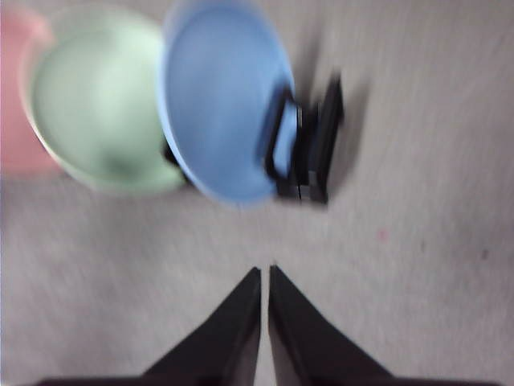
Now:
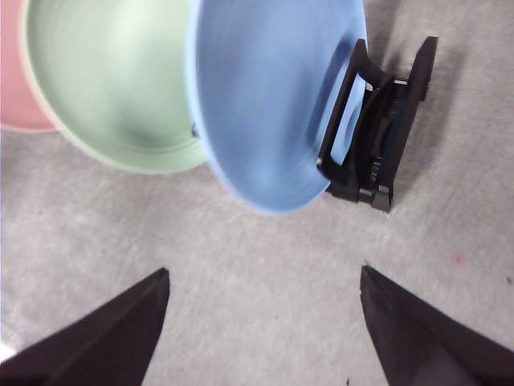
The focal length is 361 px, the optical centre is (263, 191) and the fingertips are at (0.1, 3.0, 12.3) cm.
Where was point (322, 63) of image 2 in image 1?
[261, 102]
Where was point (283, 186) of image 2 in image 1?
[237, 183]
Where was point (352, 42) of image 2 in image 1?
[281, 84]
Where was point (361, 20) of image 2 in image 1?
[287, 68]
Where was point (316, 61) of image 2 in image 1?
[256, 101]
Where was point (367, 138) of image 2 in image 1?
[302, 149]
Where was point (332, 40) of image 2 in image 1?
[266, 84]
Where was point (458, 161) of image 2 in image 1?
[372, 162]
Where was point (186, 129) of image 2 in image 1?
[160, 158]
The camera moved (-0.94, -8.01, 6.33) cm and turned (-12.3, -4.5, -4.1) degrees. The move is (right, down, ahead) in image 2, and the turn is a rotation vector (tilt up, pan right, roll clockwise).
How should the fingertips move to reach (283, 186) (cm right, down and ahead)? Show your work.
Same point in image 1: (237, 183)
Lens distortion: small
With the camera's turn undone = (237, 183) rotated by (12.3, 4.5, 4.1) degrees = (269, 103)
Shift in y = 103 − 186 = -83 px
Pixels from centre = 103 − 191 = -88 px
Depth = (focal length × move down − pixels from centre × move ahead) / shift = (361 × (-8.01) − (-88) × 6.33) / (-83) = (-2891.61 − (-557.04)) / (-83) = -2334.57 / (-83) = 28.1 cm
Right of the camera = (x − centre x) × depth / focal length = (283 − 263) × 28.1 / 361 = 1.6 cm
Down from the camera = (y − centre y) × depth / focal length = (186 − 191) × 28.1 / 361 = -0.4 cm
From the fingertips = (right, down, depth) − fingertips = (1.6, -0.4, 28.1) − (0.1, 3.0, 12.3) = (1.5, -3.4, 15.8) cm
Between the fingers? no
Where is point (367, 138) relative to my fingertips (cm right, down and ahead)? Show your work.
Same point in image 1: (302, 149)
Lens distortion: small
With the camera's turn undone = (302, 149) rotated by (12.3, 4.5, 4.1) degrees = (340, 70)
Shift in y = 70 − 138 = -68 px
Pixels from centre = 70 − 191 = -121 px
Depth = (focal length × move down − pixels from centre × move ahead) / shift = (361 × (-8.01) − (-121) × 6.33) / (-68) = (-2891.61 − (-765.93)) / (-68) = -2125.68 / (-68) = 31.3 cm
Right of the camera = (x − centre x) × depth / focal length = (367 − 263) × 31.3 / 361 = 9.0 cm
Down from the camera = (y − centre y) × depth / focal length = (138 − 191) × 31.3 / 361 = -4.6 cm
From the fingertips = (right, down, depth) − fingertips = (9.0, -4.6, 31.3) − (0.1, 3.0, 12.3) = (8.9, -7.6, 19.0) cm
Between the fingers? no
